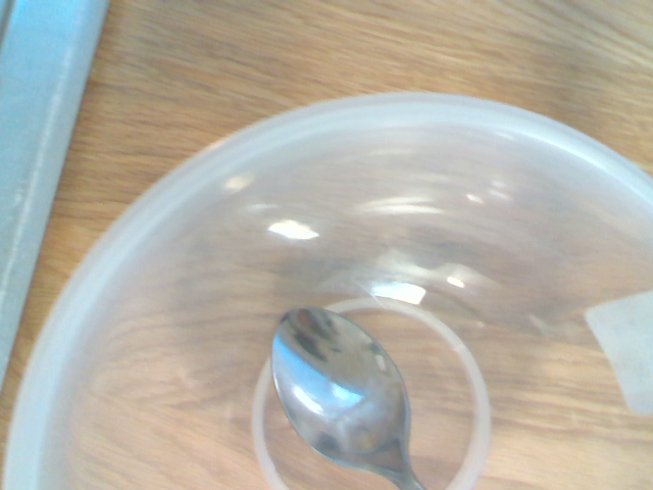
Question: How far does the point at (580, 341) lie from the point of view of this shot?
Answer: 21.2cm

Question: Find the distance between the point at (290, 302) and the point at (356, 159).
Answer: 5.3cm

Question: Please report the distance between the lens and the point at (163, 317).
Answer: 20.3cm

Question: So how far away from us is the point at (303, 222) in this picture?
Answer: 20.8cm

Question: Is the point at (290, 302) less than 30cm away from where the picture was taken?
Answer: yes

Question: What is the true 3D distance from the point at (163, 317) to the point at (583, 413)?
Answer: 14.4cm

